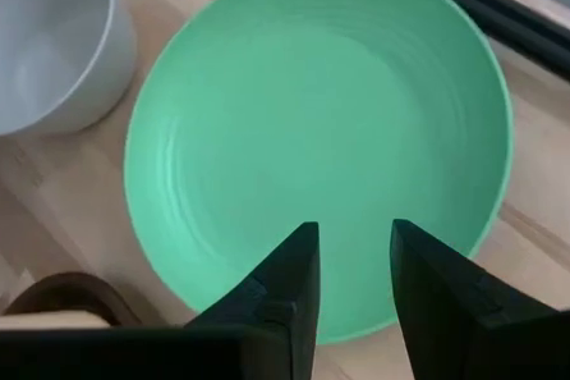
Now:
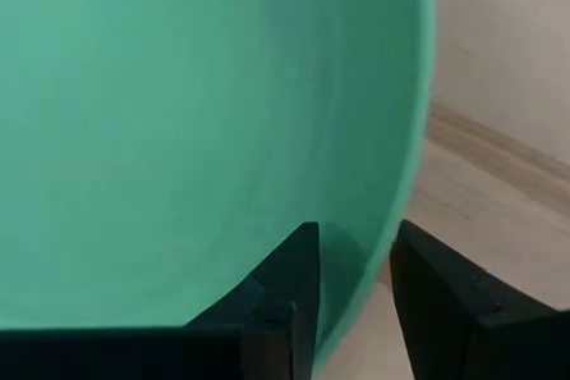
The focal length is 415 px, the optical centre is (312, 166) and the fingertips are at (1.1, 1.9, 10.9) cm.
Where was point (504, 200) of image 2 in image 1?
[534, 254]
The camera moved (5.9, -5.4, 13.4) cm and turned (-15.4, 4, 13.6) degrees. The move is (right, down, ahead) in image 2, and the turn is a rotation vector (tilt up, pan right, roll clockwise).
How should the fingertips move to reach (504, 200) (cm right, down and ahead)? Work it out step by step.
In image 1: (534, 254)
Lens distortion: small
Corrected for the turn = (534, 254) rotated by (15.4, -4, -13.6) degrees = (498, 92)
Disparity in y = 92 − 200 = -108 px
Pixels from centre = 92 − 166 = -74 px
Depth = (focal length × move down − pixels from centre × move ahead) / disparity = (415 × (-5.4) − (-74) × 13.4) / (-108) = (-2241 − (-991.6)) / (-108) = -1249.4 / (-108) = 11.6 cm
Right of the camera = (x − centre x) × depth / focal length = (504 − 312) × 11.6 / 415 = 5.4 cm
Down from the camera = (y − centre y) × depth / focal length = (200 − 166) × 11.6 / 415 = 1.0 cm
Offset = (right, down, depth) − fingertips = (5.4, 1.0, 11.6) − (1.1, 1.9, 10.9) = (4.3, -0.9, 0.7) cm
Would the fingertips close on that exact spot? maybe
